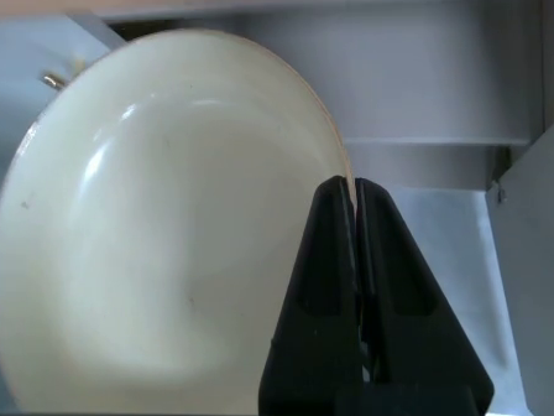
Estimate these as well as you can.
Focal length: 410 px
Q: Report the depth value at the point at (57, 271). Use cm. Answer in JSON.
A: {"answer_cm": 17.1}
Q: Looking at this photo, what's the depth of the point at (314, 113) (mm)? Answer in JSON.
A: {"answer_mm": 139}
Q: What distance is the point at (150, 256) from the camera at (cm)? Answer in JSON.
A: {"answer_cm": 17.7}
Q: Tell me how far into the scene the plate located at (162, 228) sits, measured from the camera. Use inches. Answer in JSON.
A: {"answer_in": 7.0}
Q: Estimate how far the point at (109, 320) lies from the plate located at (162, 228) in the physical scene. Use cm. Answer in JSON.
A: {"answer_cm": 4.1}
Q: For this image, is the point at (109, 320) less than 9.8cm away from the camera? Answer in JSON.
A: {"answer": false}
